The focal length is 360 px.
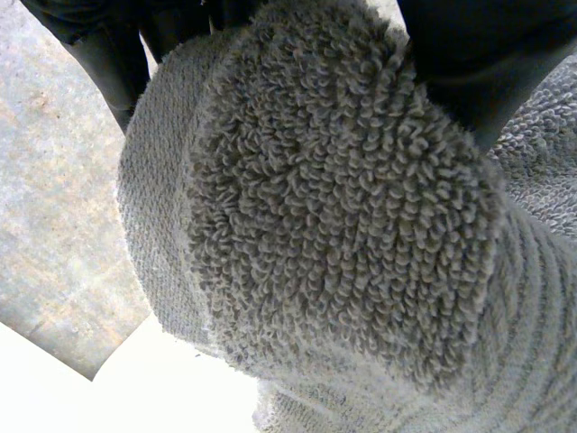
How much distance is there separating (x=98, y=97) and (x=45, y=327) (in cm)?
43.3

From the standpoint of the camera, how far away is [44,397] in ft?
1.92

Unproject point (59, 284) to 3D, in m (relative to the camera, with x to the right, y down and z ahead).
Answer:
(-0.426, 0.120, 0.649)

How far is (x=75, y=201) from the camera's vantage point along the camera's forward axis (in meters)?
0.65

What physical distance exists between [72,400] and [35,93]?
537 mm

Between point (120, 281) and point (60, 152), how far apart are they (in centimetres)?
26.1

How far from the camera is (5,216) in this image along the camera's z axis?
0.61 metres

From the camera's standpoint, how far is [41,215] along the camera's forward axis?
24.69 inches

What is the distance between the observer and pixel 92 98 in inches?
25.12

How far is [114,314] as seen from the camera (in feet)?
2.27

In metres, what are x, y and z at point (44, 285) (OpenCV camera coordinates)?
(-0.447, 0.121, 0.640)

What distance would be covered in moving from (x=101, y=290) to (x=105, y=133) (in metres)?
0.30

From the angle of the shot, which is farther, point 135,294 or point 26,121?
point 135,294

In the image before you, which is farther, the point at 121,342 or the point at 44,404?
the point at 121,342

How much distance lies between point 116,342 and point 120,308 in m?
0.07

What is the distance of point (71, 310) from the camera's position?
2.172ft

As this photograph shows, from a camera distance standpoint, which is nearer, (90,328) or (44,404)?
(44,404)

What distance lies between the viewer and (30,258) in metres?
0.63

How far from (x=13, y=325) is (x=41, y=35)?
20.05 inches

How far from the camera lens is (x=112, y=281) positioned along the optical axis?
0.68m

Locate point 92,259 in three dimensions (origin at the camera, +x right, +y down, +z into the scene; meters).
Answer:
(-0.373, 0.076, 0.666)
